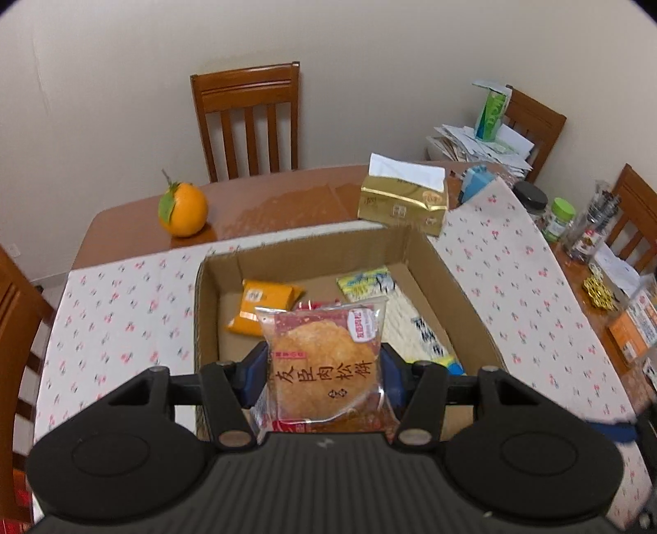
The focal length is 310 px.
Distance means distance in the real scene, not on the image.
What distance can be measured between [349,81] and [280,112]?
30.0cm

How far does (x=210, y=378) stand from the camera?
0.292 feet

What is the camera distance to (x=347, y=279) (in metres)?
0.360

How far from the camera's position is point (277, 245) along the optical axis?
12.75 inches

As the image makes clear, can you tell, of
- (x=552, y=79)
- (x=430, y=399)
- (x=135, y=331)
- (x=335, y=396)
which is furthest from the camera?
(x=552, y=79)

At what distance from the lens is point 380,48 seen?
3.018 feet

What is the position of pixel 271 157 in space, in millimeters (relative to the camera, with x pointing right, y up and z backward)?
(-206, 451, -1085)

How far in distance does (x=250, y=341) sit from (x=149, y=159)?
108.6 centimetres

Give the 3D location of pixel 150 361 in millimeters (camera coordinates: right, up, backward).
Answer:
(-197, -95, -293)

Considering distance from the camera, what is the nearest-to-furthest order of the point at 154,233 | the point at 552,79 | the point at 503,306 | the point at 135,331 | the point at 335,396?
the point at 335,396 < the point at 135,331 < the point at 503,306 < the point at 154,233 < the point at 552,79

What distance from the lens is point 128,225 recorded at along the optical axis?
17.87 inches

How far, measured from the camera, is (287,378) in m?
0.138

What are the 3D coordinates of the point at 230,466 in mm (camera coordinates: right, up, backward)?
(-18, -36, -48)

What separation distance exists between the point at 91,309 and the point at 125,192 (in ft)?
3.286

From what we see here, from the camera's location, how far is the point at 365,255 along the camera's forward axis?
0.368 m

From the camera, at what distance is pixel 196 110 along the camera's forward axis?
0.887 m

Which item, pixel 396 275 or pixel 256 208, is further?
pixel 256 208

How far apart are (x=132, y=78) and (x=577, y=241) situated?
1.359 metres

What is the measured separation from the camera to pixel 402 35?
34.79 inches

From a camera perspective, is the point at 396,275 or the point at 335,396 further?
the point at 396,275

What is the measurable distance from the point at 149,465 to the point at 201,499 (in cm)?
1.4

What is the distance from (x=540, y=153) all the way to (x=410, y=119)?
1.978 feet

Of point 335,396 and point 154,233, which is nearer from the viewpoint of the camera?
point 335,396
